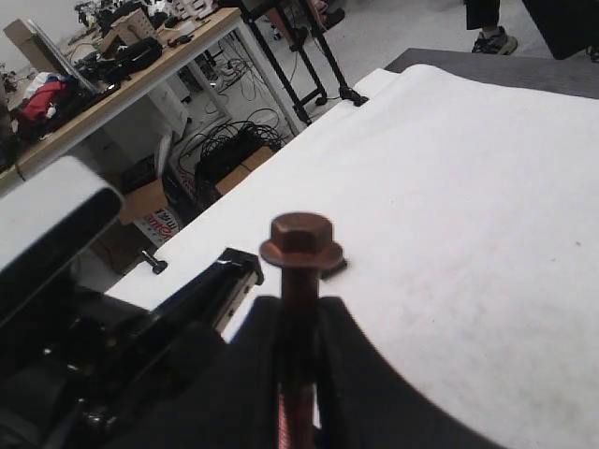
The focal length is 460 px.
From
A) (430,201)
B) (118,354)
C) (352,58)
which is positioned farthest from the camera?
(352,58)

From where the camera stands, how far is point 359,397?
0.242ft

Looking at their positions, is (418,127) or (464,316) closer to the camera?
(464,316)

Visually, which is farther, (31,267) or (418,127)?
(418,127)

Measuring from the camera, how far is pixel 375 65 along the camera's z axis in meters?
2.504

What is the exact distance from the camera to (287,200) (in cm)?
62.2

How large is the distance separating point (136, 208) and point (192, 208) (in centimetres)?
24.0

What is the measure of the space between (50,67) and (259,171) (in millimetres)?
1504

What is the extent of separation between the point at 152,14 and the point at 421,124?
1641 millimetres

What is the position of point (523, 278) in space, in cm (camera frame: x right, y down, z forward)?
(18.2, 6.0, 37.8)

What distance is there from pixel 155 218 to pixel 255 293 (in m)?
1.543

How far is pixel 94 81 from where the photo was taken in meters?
1.867

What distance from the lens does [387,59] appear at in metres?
2.489

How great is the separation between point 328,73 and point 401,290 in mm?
2422

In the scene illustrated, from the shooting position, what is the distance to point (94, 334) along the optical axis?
0.590ft

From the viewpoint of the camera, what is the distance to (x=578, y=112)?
0.484 m

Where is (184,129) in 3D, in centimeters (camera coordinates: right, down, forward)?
(-79.3, -51.4, 315.0)

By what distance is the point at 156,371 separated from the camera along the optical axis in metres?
0.188

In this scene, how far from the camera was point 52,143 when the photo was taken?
1530 mm

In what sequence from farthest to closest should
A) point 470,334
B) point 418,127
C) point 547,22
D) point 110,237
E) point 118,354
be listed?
point 110,237, point 547,22, point 418,127, point 470,334, point 118,354

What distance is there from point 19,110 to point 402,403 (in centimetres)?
191.9

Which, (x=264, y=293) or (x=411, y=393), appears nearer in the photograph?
(x=411, y=393)

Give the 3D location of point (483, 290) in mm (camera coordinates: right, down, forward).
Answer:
(153, 72, 387)
